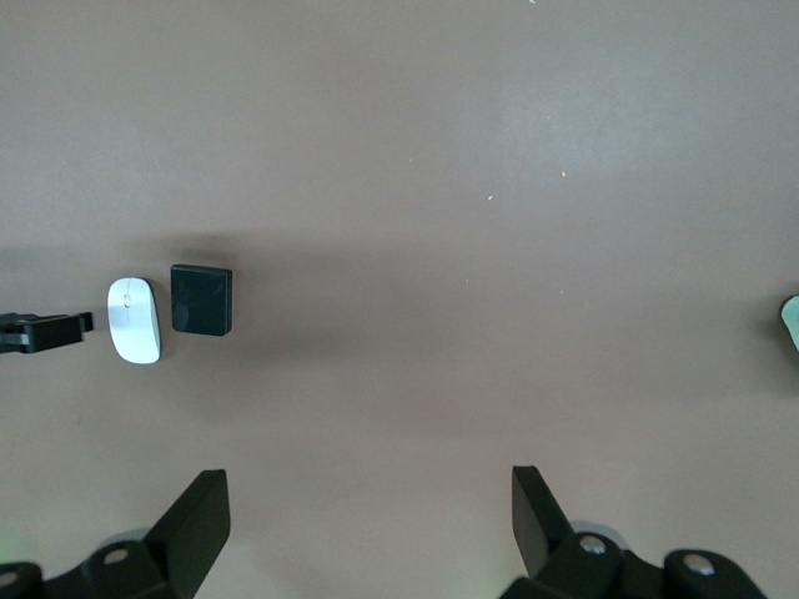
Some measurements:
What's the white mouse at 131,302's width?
5.9 cm
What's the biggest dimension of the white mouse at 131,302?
11.0 cm
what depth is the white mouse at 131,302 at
59.2 cm
